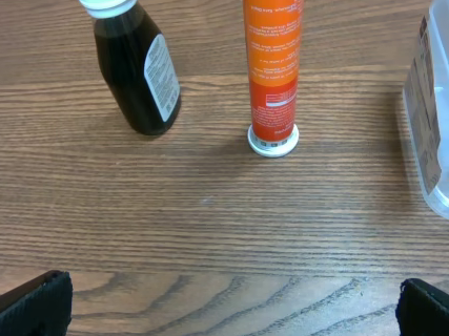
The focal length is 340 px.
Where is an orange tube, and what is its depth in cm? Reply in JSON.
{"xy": [271, 55], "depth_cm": 16.1}
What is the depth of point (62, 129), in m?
0.26
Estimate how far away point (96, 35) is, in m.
0.19
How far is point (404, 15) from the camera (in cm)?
29.4
